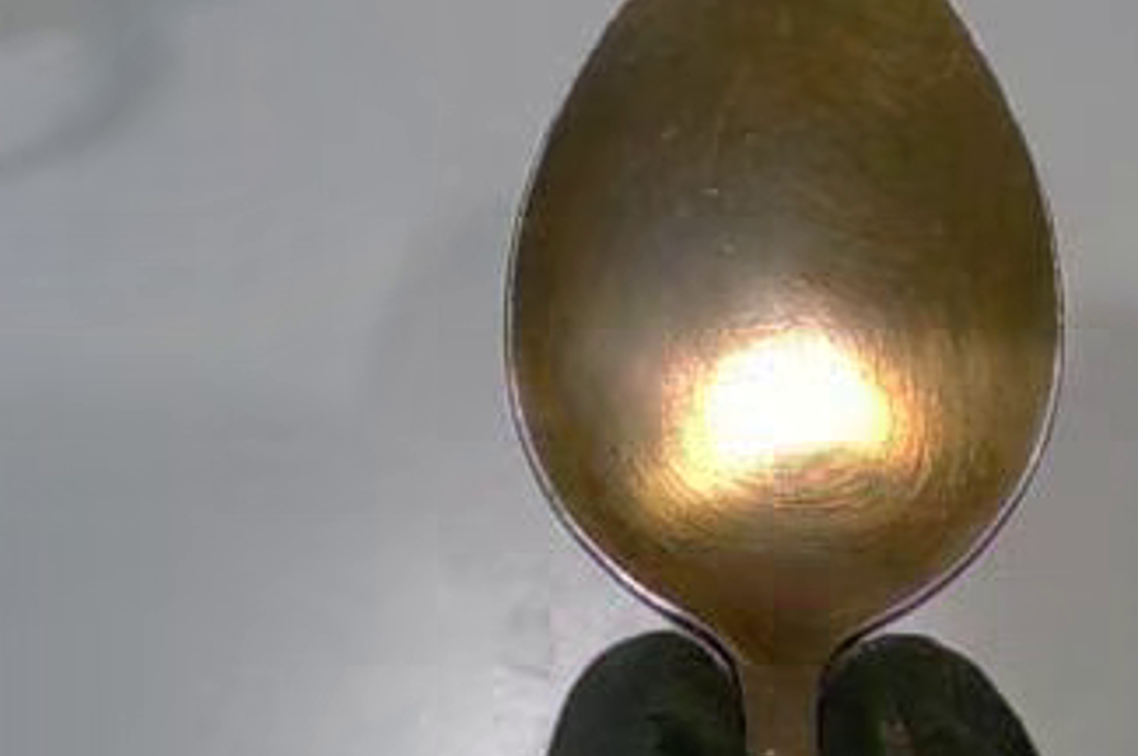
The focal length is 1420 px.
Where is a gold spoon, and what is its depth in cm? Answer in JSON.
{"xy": [786, 274], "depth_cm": 11.4}
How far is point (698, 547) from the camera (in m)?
0.112
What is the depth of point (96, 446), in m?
0.174
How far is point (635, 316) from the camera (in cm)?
11.5
